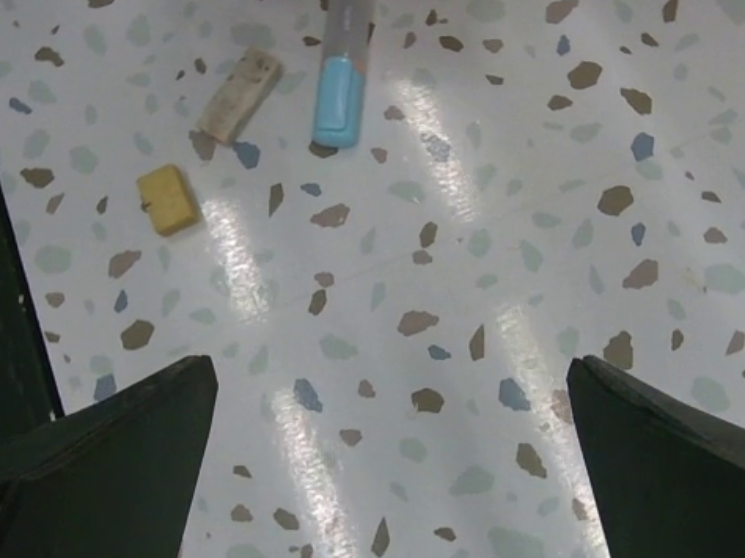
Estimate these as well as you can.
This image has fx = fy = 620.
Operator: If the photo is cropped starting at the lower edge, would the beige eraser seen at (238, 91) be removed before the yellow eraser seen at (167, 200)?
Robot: No.
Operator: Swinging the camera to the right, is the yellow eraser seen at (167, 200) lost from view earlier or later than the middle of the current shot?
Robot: Earlier.
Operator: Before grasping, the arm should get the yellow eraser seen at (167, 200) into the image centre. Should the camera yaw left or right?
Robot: Left.
